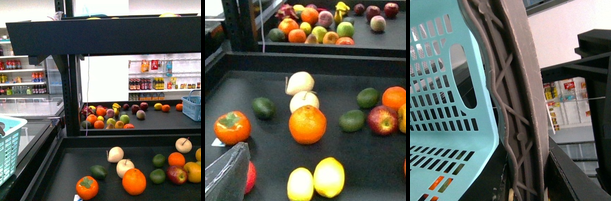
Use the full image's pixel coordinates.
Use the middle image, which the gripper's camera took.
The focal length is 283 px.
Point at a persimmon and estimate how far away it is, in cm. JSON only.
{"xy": [231, 126], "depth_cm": 71.8}
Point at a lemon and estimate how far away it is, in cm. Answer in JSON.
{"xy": [329, 177], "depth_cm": 59.2}
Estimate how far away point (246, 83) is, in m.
1.044
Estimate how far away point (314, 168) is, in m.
0.684
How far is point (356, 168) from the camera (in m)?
0.683
